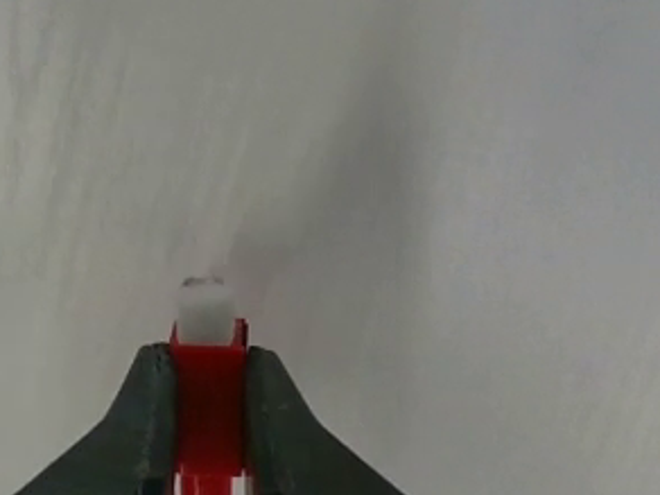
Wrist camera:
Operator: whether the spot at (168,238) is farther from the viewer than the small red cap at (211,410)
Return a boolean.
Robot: True
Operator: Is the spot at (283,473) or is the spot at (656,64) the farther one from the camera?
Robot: I think the spot at (656,64).
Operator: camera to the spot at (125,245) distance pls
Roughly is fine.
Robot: Around 16 cm.
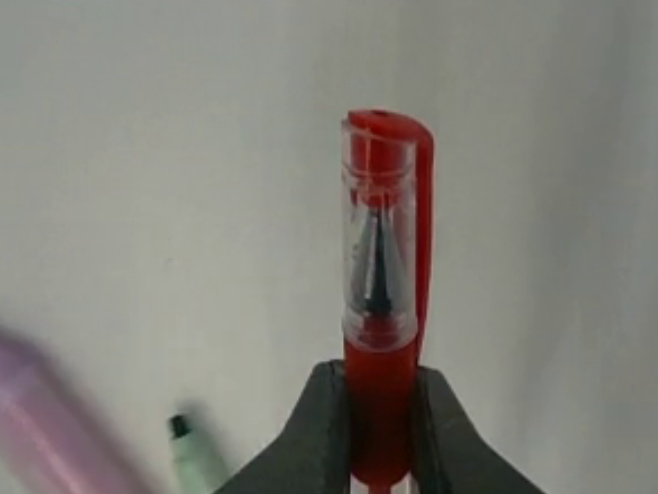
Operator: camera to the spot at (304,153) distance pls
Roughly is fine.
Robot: Around 22 cm.
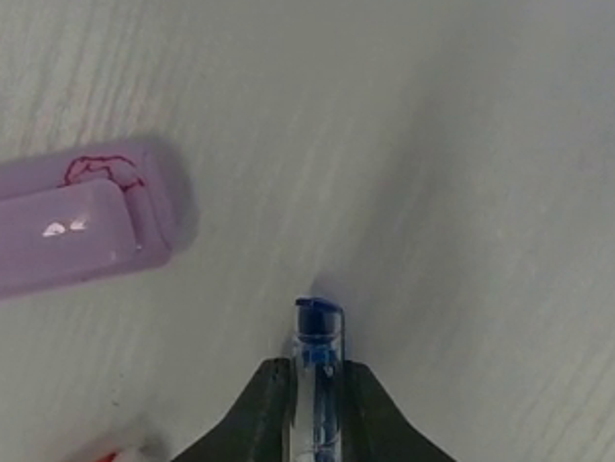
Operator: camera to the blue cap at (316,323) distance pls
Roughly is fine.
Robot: Around 14 cm.
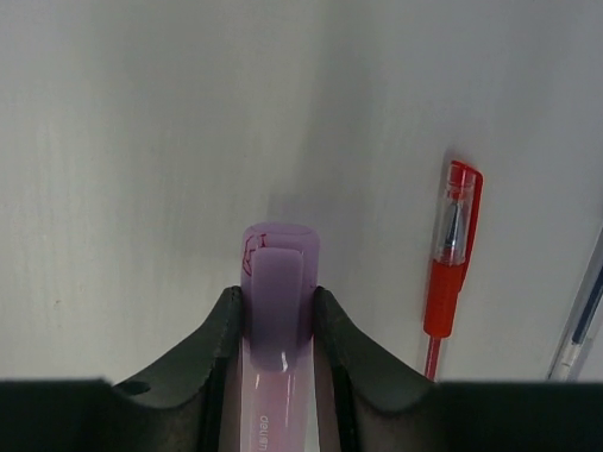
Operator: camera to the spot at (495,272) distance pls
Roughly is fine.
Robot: Around 18 cm.
